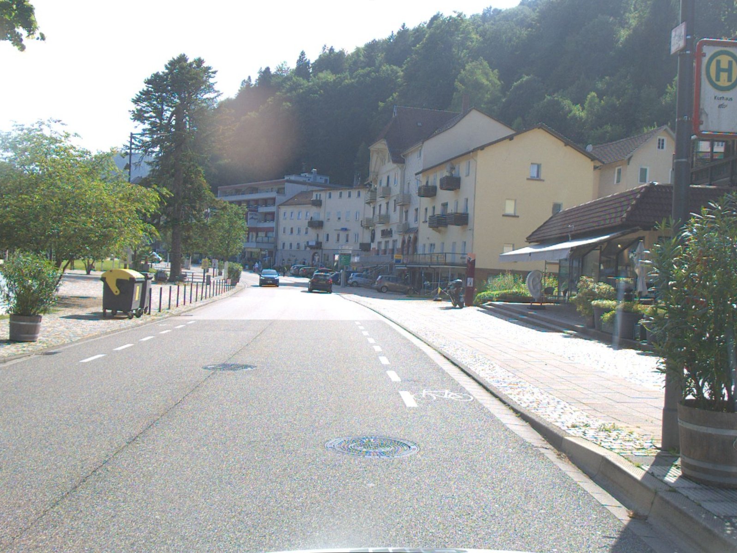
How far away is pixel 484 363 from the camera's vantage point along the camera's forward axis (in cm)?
1297

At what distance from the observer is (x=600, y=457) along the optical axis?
238 inches

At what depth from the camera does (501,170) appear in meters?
65.0

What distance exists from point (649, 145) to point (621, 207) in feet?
162

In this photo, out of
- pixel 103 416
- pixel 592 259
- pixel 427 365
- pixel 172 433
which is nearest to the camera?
pixel 172 433

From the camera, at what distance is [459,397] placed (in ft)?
31.1

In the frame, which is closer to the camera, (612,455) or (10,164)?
(612,455)

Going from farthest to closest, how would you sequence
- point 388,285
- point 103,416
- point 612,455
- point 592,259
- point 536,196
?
point 388,285
point 536,196
point 592,259
point 103,416
point 612,455

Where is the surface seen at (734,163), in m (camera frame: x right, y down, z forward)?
(17.06, -5.02, 34.69)

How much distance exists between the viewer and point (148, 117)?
187 feet

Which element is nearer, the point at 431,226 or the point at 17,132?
the point at 17,132

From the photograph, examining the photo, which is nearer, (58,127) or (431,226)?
(58,127)

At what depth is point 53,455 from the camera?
6.24 m

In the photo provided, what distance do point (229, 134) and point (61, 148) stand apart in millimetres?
34499

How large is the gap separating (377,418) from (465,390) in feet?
7.78

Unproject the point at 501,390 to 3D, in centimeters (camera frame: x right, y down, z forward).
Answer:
(181, 148, 1012)

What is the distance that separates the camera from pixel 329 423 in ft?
25.3

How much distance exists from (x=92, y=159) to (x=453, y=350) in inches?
723

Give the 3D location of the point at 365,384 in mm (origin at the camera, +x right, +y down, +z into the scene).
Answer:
(-41, 1432, 10369)

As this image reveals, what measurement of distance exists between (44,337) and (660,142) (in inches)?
2636

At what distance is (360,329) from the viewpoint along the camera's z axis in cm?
2045

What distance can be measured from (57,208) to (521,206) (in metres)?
47.9

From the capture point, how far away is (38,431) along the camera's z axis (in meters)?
7.14
